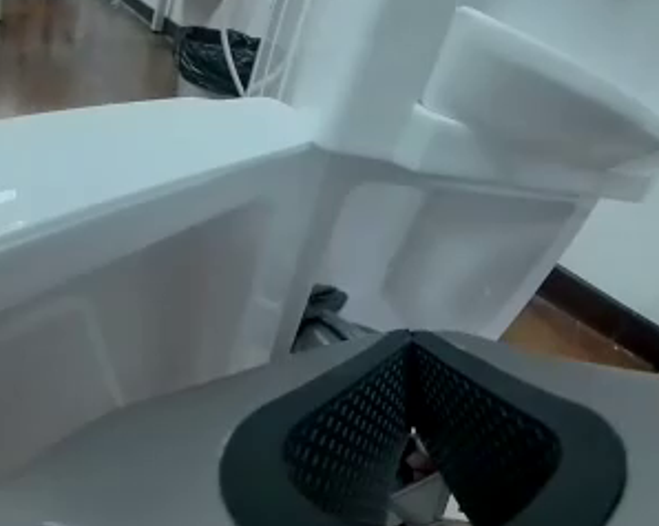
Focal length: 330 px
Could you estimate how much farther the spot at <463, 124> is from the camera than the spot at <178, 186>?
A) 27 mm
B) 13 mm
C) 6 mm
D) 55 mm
A
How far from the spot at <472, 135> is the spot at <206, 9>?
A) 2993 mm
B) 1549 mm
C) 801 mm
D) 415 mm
B
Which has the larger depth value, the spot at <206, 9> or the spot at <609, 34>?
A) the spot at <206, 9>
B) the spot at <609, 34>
A
